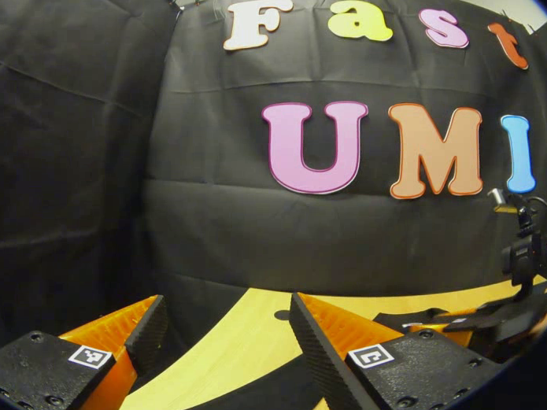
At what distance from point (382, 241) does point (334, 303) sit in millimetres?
231

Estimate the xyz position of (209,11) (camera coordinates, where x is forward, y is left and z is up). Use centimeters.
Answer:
(71.7, 22.5, 91.4)

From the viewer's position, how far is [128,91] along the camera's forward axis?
1.879 ft

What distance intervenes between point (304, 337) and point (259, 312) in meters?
0.48

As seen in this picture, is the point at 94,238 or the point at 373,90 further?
the point at 373,90

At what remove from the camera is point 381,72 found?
606 millimetres

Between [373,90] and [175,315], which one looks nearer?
[373,90]

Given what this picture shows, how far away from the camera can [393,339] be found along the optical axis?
0.09 metres

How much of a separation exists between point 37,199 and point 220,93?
2.155 ft

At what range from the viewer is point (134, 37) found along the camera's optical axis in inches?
20.66

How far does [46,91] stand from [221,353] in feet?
2.26

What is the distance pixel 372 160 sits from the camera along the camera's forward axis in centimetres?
64.7

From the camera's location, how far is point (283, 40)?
0.67 meters

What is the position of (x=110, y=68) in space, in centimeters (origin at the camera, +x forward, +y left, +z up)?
(46.8, 42.8, 41.6)

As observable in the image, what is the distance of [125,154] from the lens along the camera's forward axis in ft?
2.04

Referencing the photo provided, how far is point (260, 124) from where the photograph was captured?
0.71m

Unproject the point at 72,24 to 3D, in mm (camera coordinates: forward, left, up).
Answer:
(278, 451, 474)

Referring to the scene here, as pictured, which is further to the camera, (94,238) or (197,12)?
(197,12)

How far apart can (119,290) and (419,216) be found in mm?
908

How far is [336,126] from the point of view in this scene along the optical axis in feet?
2.17

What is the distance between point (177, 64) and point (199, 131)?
1.171 feet

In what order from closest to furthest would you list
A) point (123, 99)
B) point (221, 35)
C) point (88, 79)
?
point (88, 79)
point (123, 99)
point (221, 35)

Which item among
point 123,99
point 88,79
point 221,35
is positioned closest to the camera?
point 88,79
